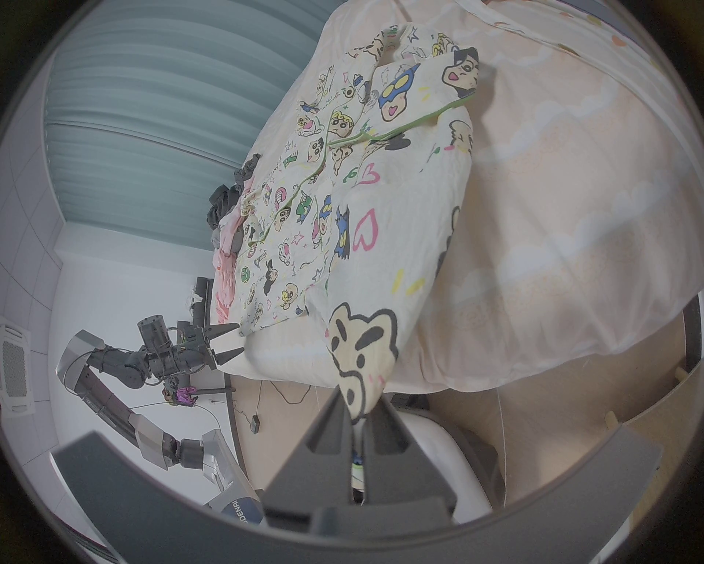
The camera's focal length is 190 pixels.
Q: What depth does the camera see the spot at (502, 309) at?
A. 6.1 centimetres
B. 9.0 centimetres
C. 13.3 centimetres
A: B
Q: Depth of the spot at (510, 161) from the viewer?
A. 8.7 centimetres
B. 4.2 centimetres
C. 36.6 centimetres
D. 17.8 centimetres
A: A
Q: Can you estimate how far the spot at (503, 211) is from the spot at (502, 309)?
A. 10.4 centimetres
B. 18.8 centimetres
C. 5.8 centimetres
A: C
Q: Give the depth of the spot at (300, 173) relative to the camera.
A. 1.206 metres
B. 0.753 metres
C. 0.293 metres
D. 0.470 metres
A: C
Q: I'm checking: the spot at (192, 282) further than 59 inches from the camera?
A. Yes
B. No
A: A
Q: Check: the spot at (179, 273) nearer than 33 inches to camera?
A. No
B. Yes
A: A
